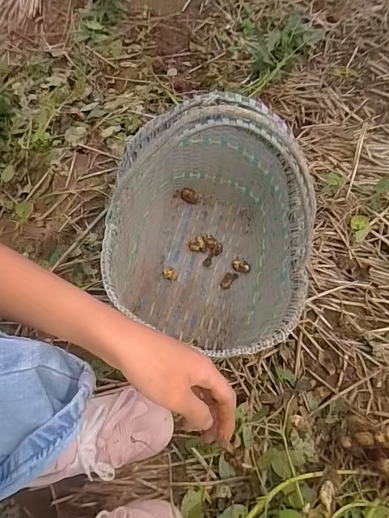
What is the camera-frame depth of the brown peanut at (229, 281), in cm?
56.3
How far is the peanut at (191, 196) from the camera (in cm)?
62.4
